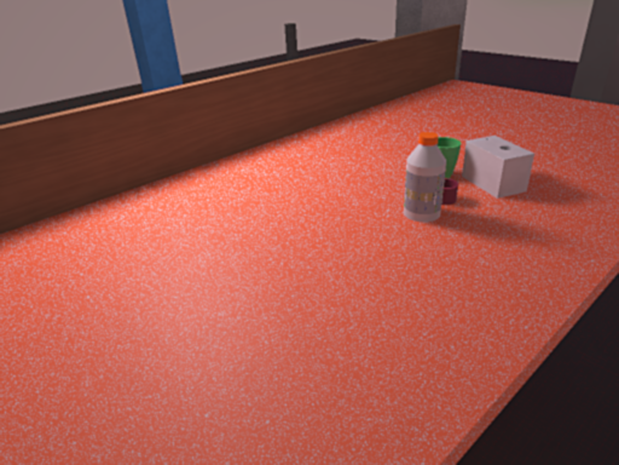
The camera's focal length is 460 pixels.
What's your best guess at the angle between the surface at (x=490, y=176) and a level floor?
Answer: 90 degrees.
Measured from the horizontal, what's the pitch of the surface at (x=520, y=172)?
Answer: 90 degrees.
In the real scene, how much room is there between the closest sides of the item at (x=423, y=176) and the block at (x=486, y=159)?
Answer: 4.8 in.
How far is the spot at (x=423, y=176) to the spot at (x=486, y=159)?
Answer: 7.2 in.
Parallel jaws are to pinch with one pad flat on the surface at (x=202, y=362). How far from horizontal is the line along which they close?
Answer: 90 degrees.
